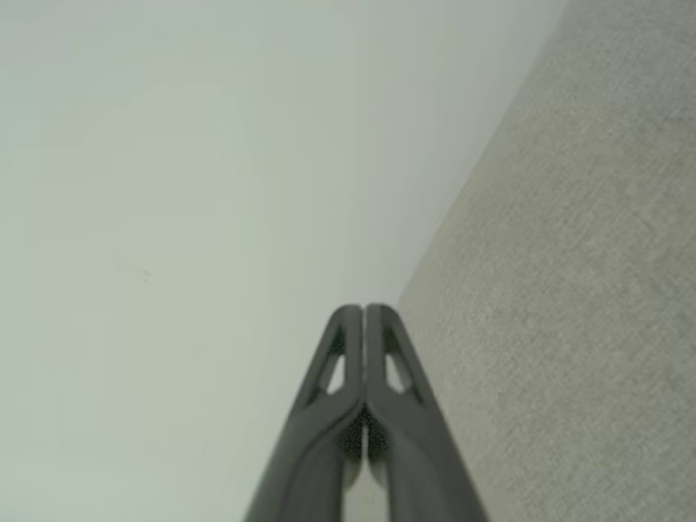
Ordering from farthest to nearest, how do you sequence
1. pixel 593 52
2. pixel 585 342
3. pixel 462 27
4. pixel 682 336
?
pixel 462 27
pixel 593 52
pixel 585 342
pixel 682 336

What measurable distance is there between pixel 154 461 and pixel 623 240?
0.827 meters

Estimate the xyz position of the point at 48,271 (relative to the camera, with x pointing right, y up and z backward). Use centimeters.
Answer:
(-37.3, -1.4, -69.4)

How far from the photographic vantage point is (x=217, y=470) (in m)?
0.869

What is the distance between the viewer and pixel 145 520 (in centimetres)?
93.3

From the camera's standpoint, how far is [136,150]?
623 mm

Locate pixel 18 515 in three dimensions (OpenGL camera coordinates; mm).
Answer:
(-559, -432, -917)

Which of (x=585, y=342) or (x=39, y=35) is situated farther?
(x=39, y=35)

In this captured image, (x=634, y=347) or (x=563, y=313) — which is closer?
(x=634, y=347)

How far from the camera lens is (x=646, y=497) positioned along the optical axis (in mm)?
171

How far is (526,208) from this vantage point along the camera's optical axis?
0.307 meters

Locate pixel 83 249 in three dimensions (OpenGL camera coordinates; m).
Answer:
(-0.321, 0.014, -0.681)

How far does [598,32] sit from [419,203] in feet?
1.160

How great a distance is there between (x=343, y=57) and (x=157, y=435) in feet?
1.990

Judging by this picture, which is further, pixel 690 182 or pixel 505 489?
pixel 505 489

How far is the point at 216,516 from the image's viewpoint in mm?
931

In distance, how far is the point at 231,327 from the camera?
0.735 m

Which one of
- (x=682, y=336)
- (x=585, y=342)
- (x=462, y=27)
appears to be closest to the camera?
(x=682, y=336)

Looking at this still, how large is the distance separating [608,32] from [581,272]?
0.140 meters

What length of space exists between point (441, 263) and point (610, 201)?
0.173 meters

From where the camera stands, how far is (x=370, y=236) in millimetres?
668

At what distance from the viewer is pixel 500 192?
0.347m

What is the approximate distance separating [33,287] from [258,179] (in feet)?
1.079
